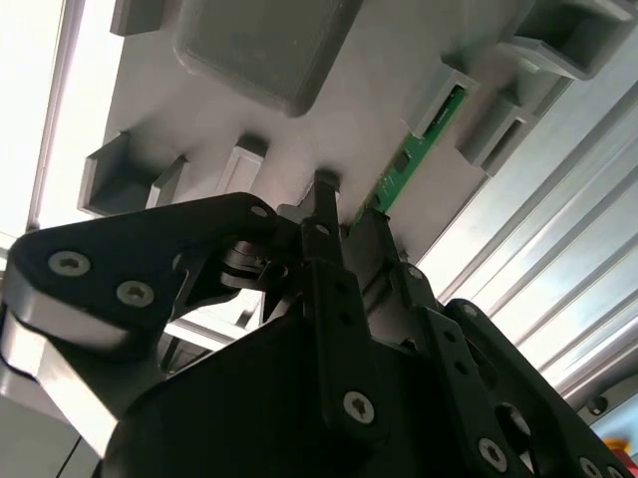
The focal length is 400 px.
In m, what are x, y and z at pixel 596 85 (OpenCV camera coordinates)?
(0.149, -0.081, 0.209)

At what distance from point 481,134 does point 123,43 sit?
18.9 cm

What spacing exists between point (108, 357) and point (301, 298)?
43mm

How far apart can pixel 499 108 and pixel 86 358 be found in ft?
0.675

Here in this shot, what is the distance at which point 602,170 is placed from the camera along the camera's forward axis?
9.23 inches

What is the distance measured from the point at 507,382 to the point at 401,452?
0.049 metres

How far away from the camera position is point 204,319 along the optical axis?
30.6cm

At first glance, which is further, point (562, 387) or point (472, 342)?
point (562, 387)

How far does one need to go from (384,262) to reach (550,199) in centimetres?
17.4

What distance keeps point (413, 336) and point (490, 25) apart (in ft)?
0.551

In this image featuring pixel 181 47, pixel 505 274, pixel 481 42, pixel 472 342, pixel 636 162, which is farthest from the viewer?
pixel 505 274

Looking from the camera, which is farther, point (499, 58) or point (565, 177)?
point (565, 177)

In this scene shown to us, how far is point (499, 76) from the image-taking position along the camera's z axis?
0.662 feet

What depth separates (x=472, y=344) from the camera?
0.365ft

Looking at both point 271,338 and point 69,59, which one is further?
point 69,59

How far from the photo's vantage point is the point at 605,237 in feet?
0.849

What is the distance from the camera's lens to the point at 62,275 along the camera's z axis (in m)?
0.069

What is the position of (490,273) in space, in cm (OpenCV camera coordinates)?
(12.2, 2.6, 27.7)

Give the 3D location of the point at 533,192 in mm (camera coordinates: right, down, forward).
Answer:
(134, -27, 243)

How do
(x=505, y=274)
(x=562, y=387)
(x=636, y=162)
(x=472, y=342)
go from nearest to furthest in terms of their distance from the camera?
(x=472, y=342)
(x=636, y=162)
(x=505, y=274)
(x=562, y=387)

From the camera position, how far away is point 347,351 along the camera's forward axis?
7.6 centimetres

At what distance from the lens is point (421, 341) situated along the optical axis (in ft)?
0.308

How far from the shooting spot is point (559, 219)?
25.3 centimetres
